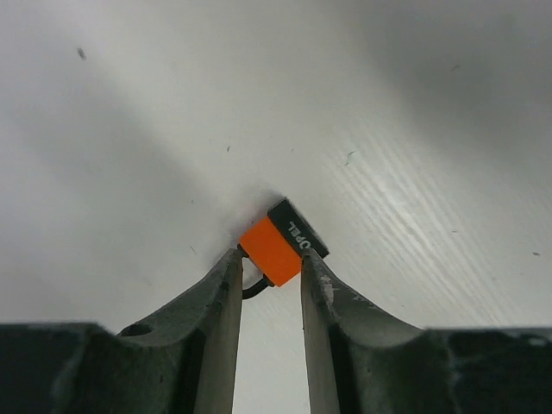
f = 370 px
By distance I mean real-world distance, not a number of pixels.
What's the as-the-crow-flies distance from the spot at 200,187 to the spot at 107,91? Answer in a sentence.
The spot at 200,187 and the spot at 107,91 are 3.4 in apart.
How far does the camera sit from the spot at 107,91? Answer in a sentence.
The spot at 107,91 is at a depth of 9.4 in.
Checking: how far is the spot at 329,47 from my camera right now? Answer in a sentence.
The depth of the spot at 329,47 is 9.6 in.
